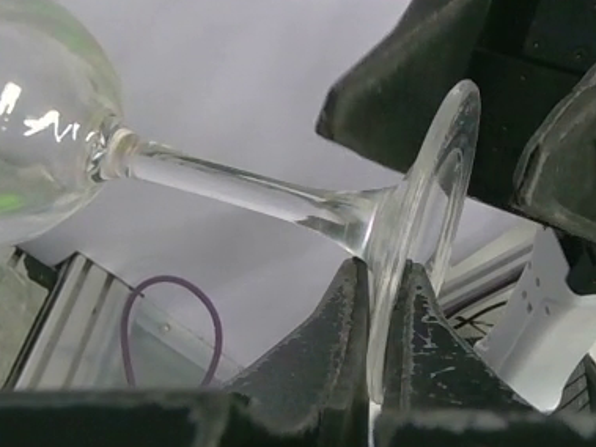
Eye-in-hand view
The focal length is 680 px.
**Between the point at 298,240 and the point at 242,356, how far is it? (Unit: cm) Round it.**
22

**How far into the scene is the point at 249,318, counting from the camera? (Unit: cm) Round it.**
88

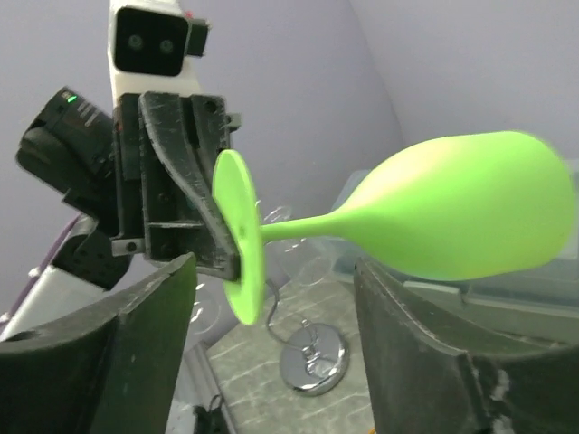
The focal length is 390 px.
**Between the point at 60,344 and the point at 548,189, how far is it? (Unit: cm) Round it.**
21

**How far into the scene is the point at 548,189, counting from the camera? (Unit: cm) Round it.**
19

